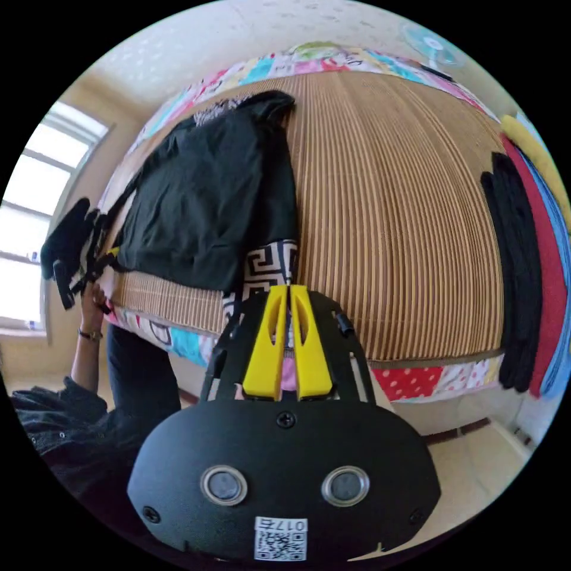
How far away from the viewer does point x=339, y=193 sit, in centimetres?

16.9 centimetres

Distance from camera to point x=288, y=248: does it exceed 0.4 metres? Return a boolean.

False

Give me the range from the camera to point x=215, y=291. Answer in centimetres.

18.6 centimetres

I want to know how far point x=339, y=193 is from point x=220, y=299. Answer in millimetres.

186 millimetres

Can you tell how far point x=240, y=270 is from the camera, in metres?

0.169 metres

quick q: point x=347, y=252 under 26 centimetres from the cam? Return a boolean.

True

